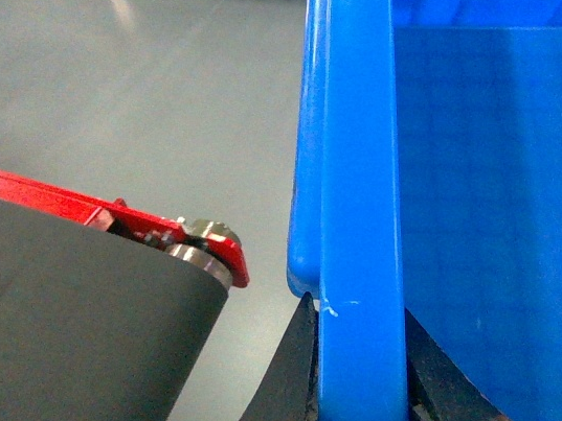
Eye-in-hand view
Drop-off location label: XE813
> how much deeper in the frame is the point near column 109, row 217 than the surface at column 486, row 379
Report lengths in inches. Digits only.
11.8
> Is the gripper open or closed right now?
Can't tell for sure, since no pair of jaws is clearly identifiable in this view.
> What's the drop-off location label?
XE813
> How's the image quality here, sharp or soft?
It's fairly soft and lacks fine detail, especially in the grey background.
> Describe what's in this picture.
A close-up of a glossy blue upright shape in front of a flat blue panel, with a dark rounded object and a red bar with a metallic fitting at the left over a grey surface.
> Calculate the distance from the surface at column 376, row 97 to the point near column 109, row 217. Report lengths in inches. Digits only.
17.0
